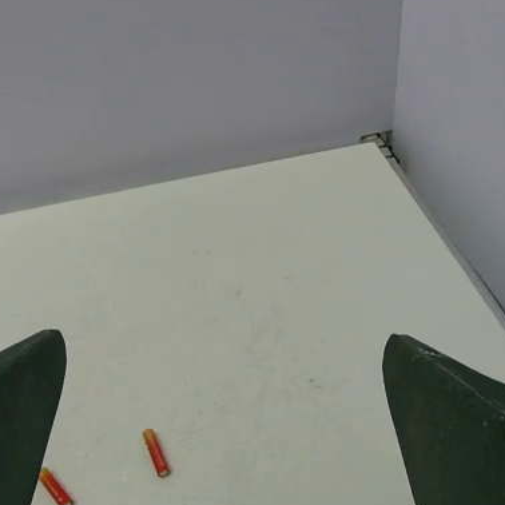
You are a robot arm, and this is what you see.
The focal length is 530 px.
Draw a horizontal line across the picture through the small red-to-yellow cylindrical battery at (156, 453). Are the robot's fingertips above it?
Yes.
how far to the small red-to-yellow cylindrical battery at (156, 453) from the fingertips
308 millimetres.
